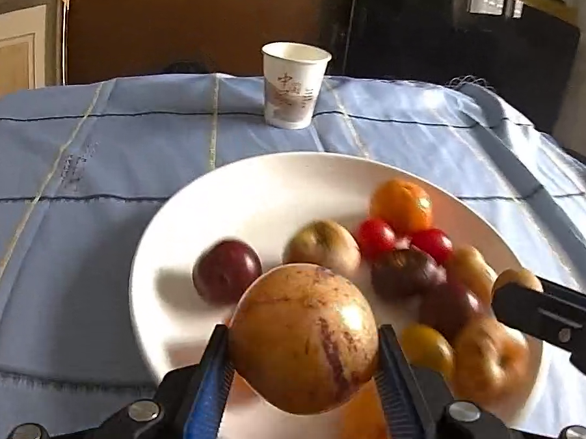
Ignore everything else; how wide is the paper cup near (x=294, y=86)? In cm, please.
The paper cup near (x=294, y=86) is approximately 6.2 centimetres in width.

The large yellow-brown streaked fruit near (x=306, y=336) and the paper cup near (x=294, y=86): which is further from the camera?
Ranking the large yellow-brown streaked fruit near (x=306, y=336) and the paper cup near (x=294, y=86) by depth, the farther comes out as the paper cup.

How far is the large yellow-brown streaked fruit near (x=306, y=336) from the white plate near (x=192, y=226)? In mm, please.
The large yellow-brown streaked fruit near (x=306, y=336) and the white plate near (x=192, y=226) sit about 181 millimetres from each other.

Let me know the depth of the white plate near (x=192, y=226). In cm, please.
Looking through the camera, the white plate near (x=192, y=226) is about 26.0 centimetres away.

